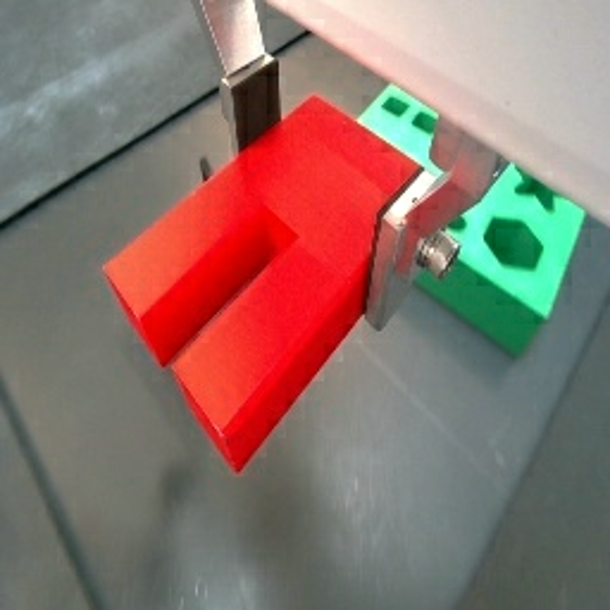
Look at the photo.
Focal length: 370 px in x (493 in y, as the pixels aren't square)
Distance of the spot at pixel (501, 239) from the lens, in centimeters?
36.1 centimeters
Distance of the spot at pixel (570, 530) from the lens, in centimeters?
23.5 centimeters
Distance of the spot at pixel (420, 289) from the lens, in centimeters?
37.0 centimeters
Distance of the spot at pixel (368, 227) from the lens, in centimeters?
13.1 centimeters
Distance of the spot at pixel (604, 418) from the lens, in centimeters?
27.6 centimeters
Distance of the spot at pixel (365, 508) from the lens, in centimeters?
27.8 centimeters
